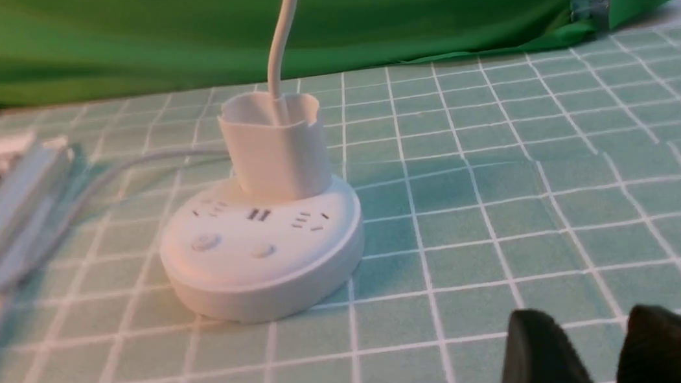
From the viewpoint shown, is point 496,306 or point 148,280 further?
point 148,280

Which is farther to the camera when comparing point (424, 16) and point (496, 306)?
point (424, 16)

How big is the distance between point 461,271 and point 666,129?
0.224 meters

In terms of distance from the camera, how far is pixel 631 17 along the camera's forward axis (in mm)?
643

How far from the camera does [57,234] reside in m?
0.457

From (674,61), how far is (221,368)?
48.8cm

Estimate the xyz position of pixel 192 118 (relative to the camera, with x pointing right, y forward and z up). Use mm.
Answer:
(-147, 590, 73)

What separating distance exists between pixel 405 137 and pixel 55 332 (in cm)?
29.7

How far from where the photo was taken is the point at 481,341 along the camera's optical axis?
0.311m

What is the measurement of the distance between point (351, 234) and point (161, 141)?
273 millimetres

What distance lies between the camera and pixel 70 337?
366mm

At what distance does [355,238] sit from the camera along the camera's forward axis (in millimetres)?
364

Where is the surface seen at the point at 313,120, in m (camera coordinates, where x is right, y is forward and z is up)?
(-0.017, 0.371, 0.045)

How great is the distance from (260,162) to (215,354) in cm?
12.3

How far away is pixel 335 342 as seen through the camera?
12.86 inches

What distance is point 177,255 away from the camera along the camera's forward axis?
1.206 feet

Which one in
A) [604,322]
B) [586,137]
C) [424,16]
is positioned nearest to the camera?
[604,322]

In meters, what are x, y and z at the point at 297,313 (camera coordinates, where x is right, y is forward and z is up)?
(-0.025, 0.350, -0.073)

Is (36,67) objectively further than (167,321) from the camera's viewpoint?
Yes

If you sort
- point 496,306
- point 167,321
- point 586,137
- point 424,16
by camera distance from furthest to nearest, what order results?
point 424,16 → point 586,137 → point 167,321 → point 496,306

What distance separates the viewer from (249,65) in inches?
24.95

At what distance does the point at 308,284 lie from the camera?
0.342 meters

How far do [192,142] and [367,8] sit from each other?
22.3cm
